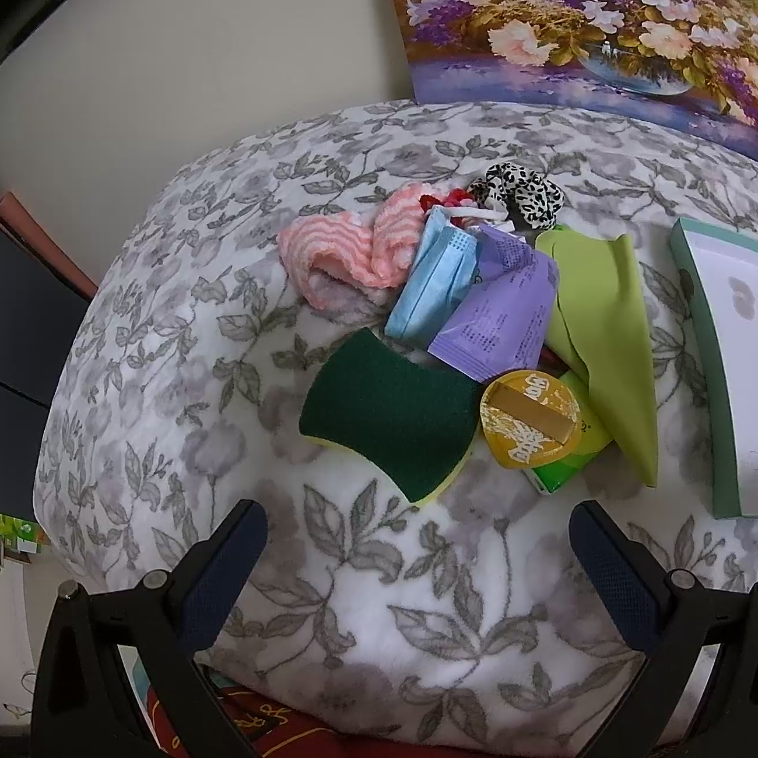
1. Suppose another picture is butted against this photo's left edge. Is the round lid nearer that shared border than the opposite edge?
No.
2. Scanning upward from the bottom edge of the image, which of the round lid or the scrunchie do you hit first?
The round lid.
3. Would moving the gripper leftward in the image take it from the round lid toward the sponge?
Yes.
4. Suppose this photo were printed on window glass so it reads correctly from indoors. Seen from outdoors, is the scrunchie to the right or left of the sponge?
Left.
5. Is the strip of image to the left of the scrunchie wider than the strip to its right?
Yes.
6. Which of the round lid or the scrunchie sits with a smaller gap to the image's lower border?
The round lid.
